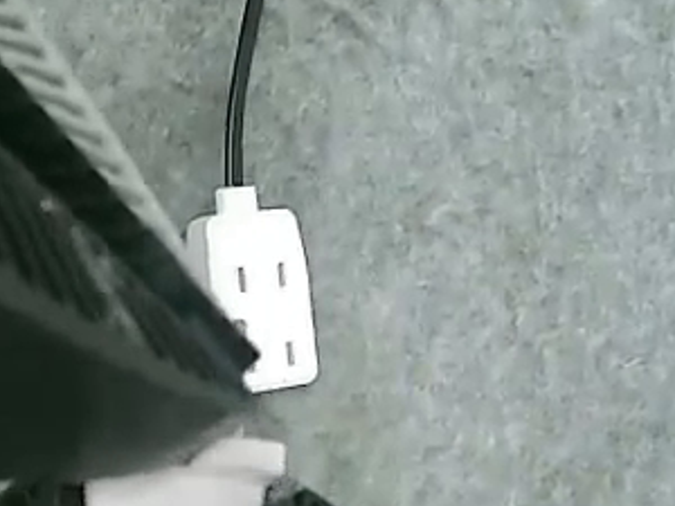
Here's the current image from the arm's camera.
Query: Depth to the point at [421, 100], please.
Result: In camera coordinates, the point at [421, 100] has a depth of 35.0 cm.
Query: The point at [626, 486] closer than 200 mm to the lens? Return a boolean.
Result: false
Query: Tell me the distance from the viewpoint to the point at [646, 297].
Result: The point at [646, 297] is at a depth of 39.7 cm.
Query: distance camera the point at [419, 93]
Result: The point at [419, 93] appears at a camera distance of 34.9 cm.
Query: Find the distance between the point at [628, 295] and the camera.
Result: In camera coordinates, the point at [628, 295] has a depth of 39.3 cm.
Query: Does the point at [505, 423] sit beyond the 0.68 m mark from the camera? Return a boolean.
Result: false
